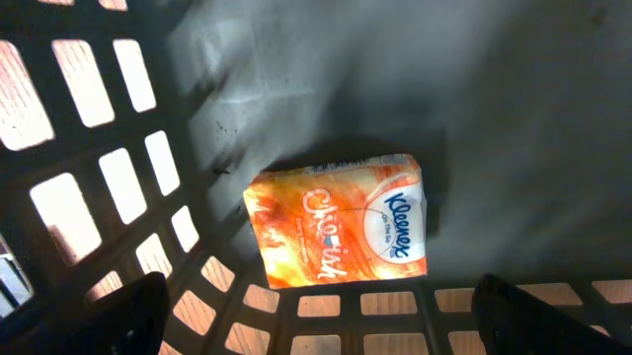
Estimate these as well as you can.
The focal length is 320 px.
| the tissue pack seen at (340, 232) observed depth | 13.5 centimetres. |
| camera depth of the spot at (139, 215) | 11.8 centimetres. |
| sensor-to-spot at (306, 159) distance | 15.3 centimetres. |
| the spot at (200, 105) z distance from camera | 14.4 centimetres. |
